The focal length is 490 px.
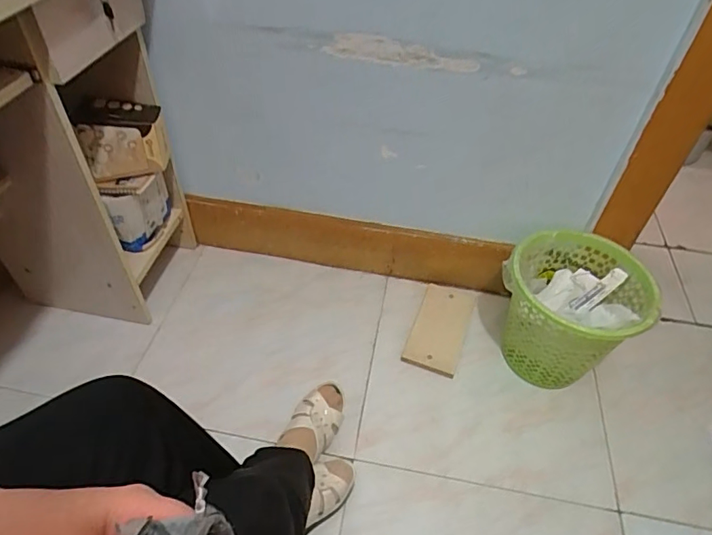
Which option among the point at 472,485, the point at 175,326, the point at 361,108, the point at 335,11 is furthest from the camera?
the point at 175,326

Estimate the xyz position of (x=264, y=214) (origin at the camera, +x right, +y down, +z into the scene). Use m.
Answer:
(-0.226, -0.130, 1.223)

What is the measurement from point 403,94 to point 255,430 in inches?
28.92

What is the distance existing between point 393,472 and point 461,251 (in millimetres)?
533

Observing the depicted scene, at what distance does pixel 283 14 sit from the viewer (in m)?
0.87

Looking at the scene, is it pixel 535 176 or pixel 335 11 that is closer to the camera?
pixel 335 11

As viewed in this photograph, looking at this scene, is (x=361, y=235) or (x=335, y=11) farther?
(x=361, y=235)

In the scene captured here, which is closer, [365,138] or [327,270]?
[365,138]

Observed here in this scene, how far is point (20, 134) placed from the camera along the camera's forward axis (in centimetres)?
81.7

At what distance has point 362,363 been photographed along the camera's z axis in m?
1.11

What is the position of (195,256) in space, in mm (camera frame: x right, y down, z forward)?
(-417, -27, 1283)

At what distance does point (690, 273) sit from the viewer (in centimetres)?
138.6

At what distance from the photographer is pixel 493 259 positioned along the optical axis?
1.19 metres

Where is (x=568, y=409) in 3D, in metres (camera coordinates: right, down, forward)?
(0.459, 0.305, 1.066)

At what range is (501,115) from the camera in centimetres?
101.5

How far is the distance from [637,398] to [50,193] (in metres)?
1.28

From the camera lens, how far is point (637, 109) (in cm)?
97.1

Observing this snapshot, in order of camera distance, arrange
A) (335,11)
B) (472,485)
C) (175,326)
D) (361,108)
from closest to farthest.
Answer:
(335,11) → (472,485) → (361,108) → (175,326)

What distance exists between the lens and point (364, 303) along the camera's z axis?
124.0 centimetres

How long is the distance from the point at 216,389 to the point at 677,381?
1.03 metres

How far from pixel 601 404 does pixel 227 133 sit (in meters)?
1.06

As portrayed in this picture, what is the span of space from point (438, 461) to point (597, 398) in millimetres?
400

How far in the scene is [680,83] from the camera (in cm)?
87.6
